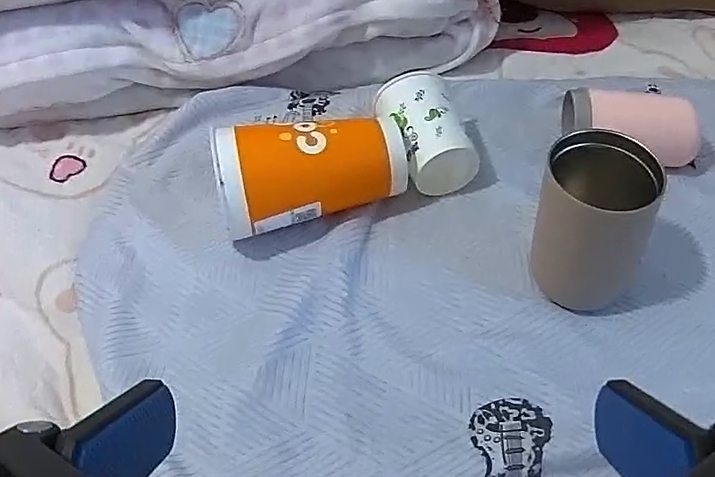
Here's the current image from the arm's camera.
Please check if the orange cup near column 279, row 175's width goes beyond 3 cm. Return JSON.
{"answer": true}
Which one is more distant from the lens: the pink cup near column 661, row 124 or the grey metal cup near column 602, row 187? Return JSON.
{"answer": "pink cup"}
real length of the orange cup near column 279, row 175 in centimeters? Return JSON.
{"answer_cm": 13.4}
